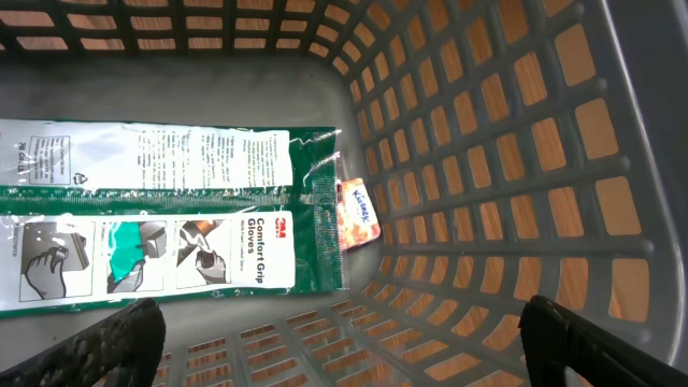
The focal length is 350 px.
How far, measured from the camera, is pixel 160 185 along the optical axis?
0.853 feet

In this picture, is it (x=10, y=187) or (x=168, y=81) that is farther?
(x=168, y=81)

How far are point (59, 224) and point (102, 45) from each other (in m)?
0.130

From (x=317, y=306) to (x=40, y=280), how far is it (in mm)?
190

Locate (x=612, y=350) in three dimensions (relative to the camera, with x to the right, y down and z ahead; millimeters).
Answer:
(50, 29, 65)

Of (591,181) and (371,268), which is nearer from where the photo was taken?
(591,181)

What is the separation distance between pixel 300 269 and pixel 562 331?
221mm

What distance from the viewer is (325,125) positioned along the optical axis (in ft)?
1.028

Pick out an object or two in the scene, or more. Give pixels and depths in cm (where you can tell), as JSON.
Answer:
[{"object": "small orange packet", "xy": [358, 213], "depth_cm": 29.6}, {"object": "basket", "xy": [516, 161]}, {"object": "flat glove packet", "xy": [151, 219], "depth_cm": 25.4}]

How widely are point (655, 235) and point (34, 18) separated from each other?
0.341 meters

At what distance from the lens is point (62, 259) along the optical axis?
0.766 feet

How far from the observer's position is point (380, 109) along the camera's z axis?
0.917 feet

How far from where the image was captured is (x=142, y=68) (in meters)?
0.273

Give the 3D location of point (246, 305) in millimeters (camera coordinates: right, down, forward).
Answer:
(-76, 86, 268)

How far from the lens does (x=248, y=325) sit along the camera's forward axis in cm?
26.3

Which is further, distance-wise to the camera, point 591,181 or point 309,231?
point 309,231

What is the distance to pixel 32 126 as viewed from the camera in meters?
0.243

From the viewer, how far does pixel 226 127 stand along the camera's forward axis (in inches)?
11.11
